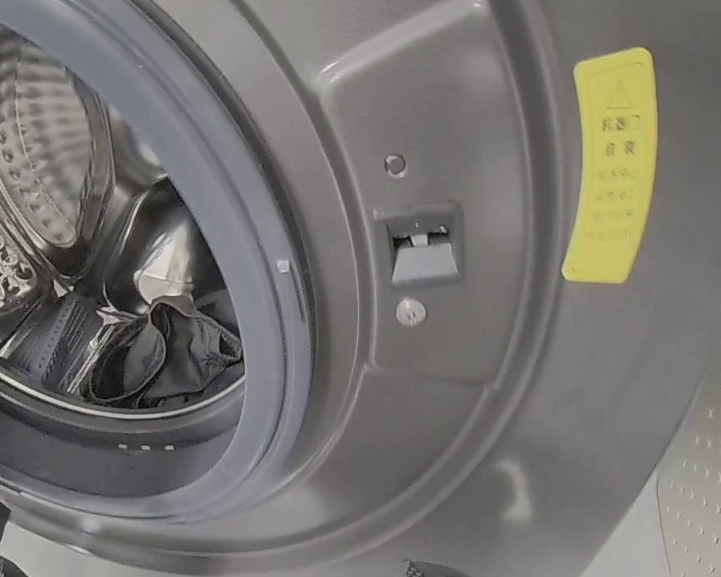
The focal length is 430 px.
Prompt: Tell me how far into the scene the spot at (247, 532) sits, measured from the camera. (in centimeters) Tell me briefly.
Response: The camera is 21.9 centimetres from the spot at (247, 532).

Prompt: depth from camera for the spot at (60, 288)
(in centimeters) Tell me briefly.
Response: 44.8 centimetres.

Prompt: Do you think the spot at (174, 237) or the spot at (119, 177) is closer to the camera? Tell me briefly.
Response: The spot at (119, 177) is the nearer one.

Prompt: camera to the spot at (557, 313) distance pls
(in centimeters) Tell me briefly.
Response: Maybe 12.2 centimetres.

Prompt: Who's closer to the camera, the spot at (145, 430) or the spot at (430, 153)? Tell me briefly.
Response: The spot at (430, 153) is in front.

